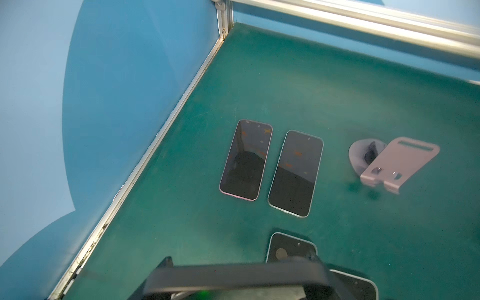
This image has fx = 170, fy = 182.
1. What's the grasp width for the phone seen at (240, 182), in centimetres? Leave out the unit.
7.1
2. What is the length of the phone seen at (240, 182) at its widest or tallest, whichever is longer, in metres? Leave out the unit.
0.149
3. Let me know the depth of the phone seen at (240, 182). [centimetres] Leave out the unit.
30.3
